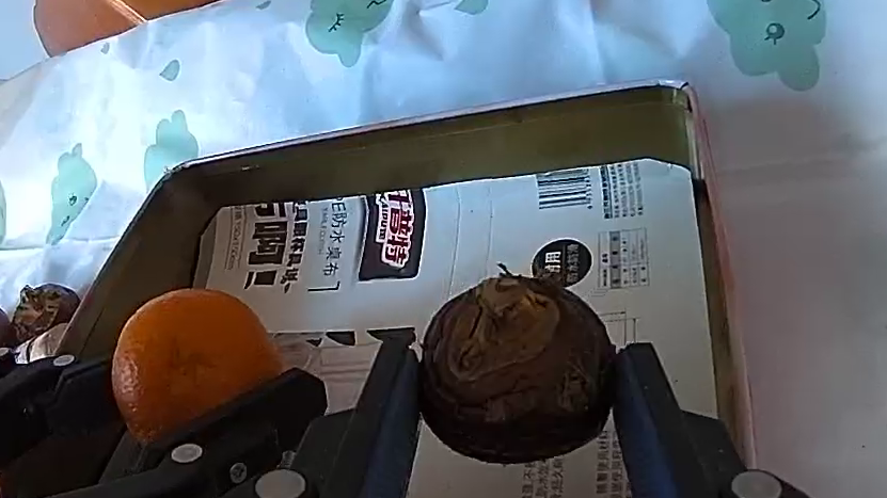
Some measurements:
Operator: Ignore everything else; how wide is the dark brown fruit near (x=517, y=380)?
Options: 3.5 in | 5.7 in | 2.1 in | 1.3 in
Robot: 1.3 in
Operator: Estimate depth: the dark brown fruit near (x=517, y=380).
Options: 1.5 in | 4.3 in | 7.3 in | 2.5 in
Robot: 4.3 in
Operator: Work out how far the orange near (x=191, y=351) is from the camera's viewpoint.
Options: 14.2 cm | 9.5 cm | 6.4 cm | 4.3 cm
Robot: 14.2 cm
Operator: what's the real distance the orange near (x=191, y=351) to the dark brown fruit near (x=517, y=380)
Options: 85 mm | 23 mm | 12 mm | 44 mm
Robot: 85 mm
